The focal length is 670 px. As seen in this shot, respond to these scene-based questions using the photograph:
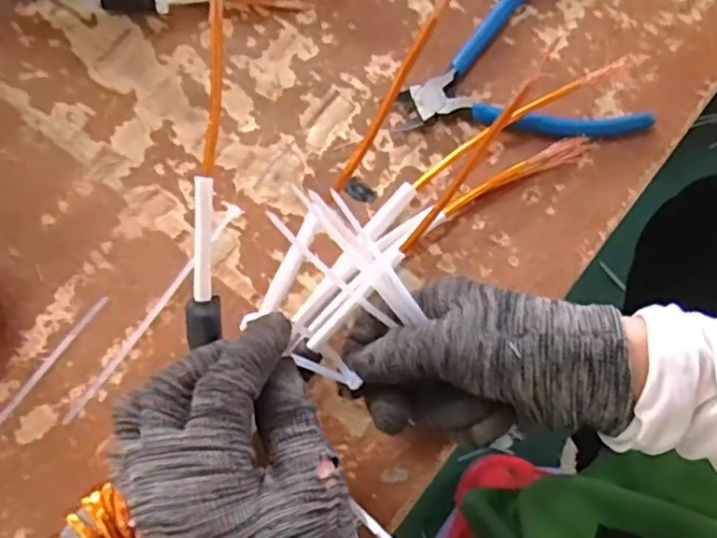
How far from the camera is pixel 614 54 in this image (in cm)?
39.7

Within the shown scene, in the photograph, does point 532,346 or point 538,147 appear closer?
point 532,346

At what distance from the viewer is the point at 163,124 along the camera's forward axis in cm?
41.8

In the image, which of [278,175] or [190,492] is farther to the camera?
[278,175]

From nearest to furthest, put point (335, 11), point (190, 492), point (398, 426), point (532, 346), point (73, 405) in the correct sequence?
1. point (190, 492)
2. point (532, 346)
3. point (398, 426)
4. point (73, 405)
5. point (335, 11)

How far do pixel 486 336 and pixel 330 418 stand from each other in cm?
11.8

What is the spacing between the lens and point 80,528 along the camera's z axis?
1.050 feet

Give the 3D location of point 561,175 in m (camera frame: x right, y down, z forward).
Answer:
(0.118, -0.054, 0.380)

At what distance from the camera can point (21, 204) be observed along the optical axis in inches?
16.38

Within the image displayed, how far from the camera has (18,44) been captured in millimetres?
443

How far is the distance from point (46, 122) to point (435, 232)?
0.24m

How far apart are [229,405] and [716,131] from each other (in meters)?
1.18

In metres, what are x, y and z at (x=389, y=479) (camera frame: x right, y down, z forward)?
(0.017, 0.110, 0.348)

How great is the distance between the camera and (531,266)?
0.37 m

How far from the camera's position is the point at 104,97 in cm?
42.6

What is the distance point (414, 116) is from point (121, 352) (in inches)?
8.35

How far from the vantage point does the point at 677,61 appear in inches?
15.32

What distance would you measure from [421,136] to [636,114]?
126mm

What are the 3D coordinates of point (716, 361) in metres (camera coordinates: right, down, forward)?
(0.151, 0.039, 0.265)

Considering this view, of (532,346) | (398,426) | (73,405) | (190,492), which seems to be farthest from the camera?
(73,405)

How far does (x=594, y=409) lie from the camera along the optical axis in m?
0.28

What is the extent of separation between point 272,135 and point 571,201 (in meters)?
0.18

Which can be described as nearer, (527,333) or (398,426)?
(527,333)
